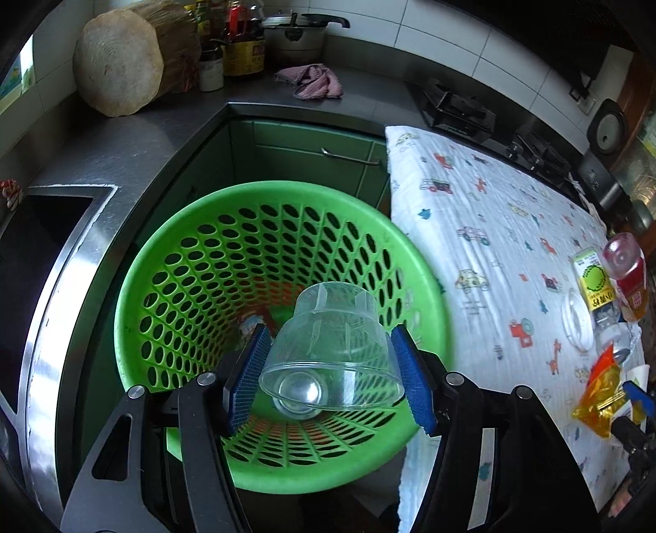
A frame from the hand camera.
the surface at (x=242, y=169) vs the green perforated basket at (x=205, y=230) closest: the green perforated basket at (x=205, y=230)
distance camera to the surface at (x=210, y=226): 0.235 metres
real distance the surface at (x=419, y=466) to the surface at (x=127, y=220): 0.414 metres
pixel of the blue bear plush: not in the image
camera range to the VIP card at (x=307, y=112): VIP card not visible
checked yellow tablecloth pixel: no checked yellow tablecloth in this image
